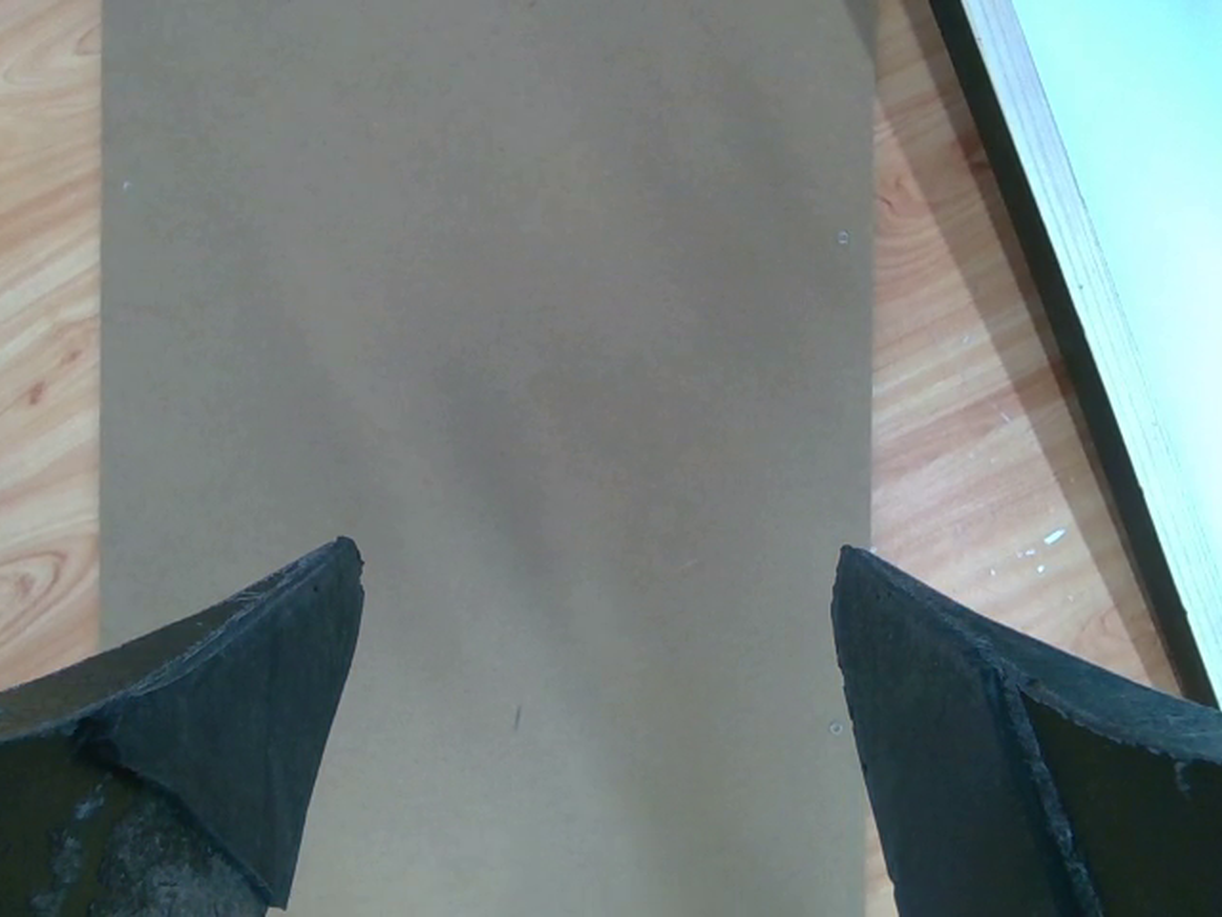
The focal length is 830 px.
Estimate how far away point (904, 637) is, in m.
0.114
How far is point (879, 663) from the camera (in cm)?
12.5
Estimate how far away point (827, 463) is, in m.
0.321
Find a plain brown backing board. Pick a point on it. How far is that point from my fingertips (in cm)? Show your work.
Where the fingertips would meet: at (593, 563), depth ≈ 14.9 cm
Plain brown backing board: at (487, 218), depth ≈ 32.5 cm
Ahead = object depth - fingertip depth = 32.5 - 14.9 = 17.6 cm
Right of the fingertips ≈ -4.3 cm
Down from the fingertips ≈ -11.5 cm
Straight-line distance = sqrt(ahead^2 + right^2 + down^2) = sqrt(17.6^2 + (-4.3)^2 + (-11.5)^2) = 21.5 cm
